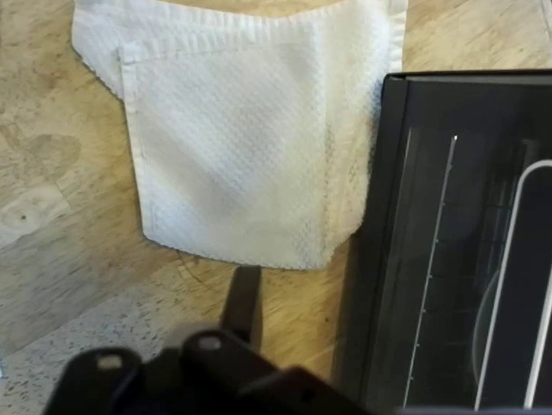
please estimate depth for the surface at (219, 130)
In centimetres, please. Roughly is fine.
37 centimetres.
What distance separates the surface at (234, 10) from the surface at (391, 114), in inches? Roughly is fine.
5 inches.
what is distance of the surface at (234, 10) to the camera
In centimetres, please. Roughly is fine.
37 centimetres.
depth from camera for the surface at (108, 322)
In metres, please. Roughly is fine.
0.39 metres.
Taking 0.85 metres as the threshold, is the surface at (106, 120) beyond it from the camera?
No.
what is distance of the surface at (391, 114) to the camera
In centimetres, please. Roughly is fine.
38 centimetres.
